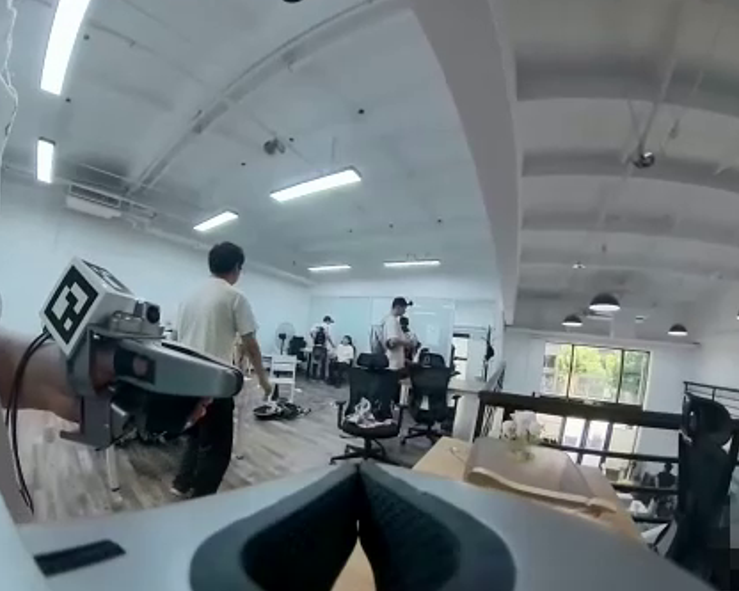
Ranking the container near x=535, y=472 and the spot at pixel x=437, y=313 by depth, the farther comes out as the spot at pixel x=437, y=313.
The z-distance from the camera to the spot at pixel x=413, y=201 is 4.43m.
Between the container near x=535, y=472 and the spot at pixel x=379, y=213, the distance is 4.85m.
